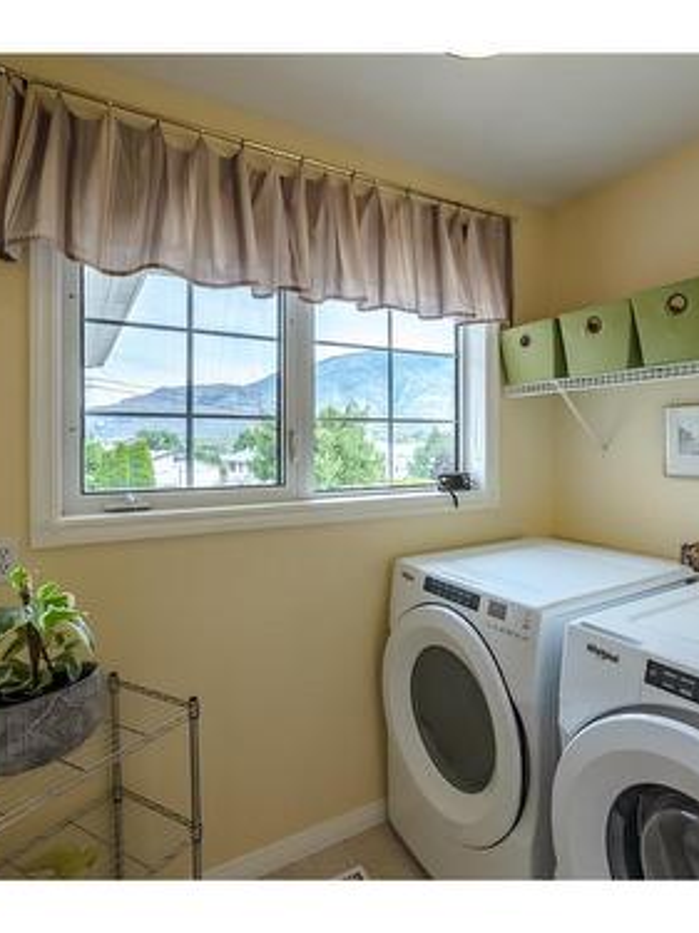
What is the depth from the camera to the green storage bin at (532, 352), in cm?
195.1
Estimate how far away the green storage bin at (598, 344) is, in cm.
169.7
